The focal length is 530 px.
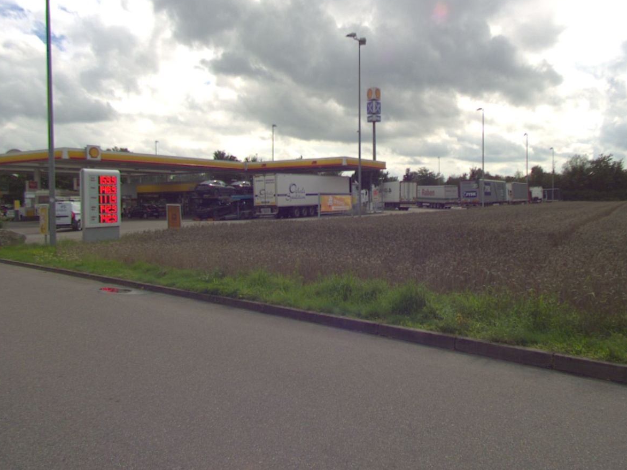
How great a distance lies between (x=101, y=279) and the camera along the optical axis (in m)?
10.9

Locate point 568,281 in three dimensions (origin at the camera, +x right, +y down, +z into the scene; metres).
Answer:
(3.26, 0.58, 6.78)

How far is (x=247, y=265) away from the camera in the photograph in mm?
10552

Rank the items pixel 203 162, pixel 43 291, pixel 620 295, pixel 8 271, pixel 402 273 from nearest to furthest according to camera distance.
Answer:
pixel 620 295, pixel 402 273, pixel 43 291, pixel 8 271, pixel 203 162

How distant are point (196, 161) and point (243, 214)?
756 cm

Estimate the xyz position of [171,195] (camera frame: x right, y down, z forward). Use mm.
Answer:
(-18714, -5086, 70679)

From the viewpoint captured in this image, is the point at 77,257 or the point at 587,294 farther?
the point at 77,257

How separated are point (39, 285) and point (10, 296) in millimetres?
1467

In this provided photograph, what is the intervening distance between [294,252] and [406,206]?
65.3 m

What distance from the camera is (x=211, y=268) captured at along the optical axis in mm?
10885

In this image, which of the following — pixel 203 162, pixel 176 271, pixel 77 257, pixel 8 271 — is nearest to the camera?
pixel 176 271

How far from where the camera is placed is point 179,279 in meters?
10.2

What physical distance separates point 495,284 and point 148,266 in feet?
24.1

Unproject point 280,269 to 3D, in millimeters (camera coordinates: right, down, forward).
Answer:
(-576, 595, 9513)

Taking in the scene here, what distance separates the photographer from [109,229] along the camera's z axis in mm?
19423

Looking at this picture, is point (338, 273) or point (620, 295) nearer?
point (620, 295)

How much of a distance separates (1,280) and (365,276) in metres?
8.01

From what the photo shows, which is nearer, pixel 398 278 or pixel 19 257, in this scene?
pixel 398 278

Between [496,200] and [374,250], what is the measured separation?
2661 inches

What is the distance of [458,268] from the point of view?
312 inches

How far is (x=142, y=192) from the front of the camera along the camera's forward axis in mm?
67642

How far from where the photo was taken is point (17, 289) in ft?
33.8

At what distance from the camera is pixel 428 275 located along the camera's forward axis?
29.3 ft
